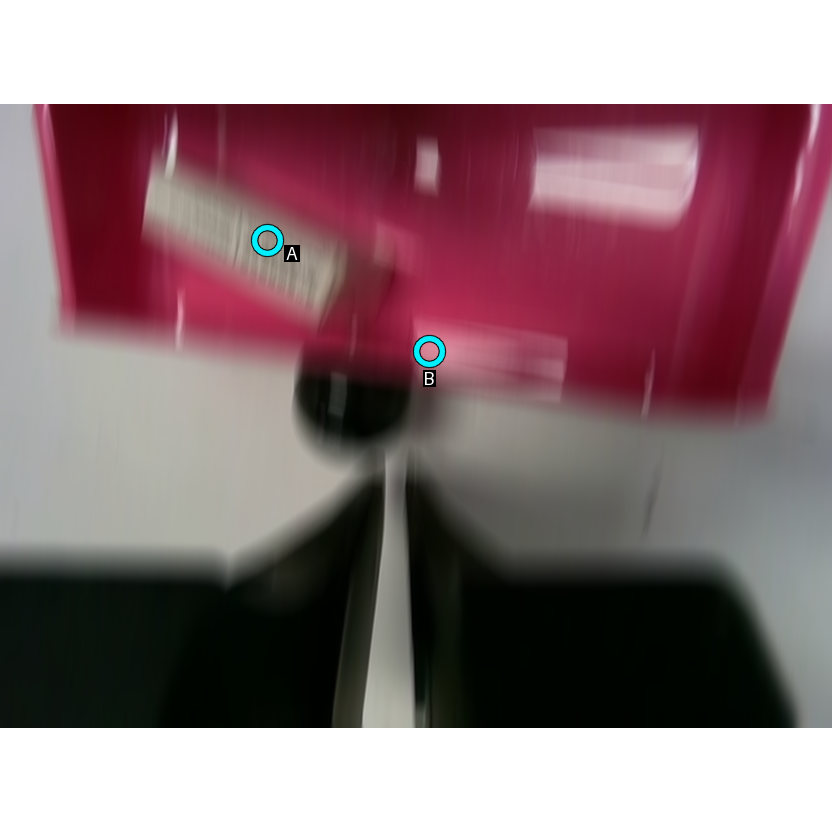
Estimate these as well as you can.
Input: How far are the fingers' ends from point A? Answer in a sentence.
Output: The distance separating point A from the fingertips is 73 millimeters.
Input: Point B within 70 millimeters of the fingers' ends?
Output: yep
